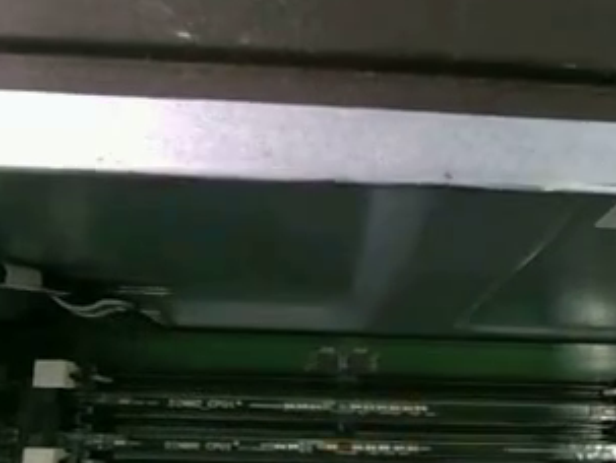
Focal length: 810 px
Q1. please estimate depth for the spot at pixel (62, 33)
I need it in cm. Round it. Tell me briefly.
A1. About 7 centimeters from the camera.

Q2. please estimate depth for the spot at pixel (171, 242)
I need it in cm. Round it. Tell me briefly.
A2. About 14 centimeters from the camera.

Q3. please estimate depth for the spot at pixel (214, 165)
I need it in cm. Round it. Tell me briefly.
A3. About 7 centimeters from the camera.

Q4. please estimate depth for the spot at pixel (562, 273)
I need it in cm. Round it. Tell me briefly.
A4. About 14 centimeters from the camera.

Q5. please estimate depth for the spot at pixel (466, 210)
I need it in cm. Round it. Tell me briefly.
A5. About 11 centimeters from the camera.

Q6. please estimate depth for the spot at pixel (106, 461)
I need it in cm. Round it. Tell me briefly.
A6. About 20 centimeters from the camera.

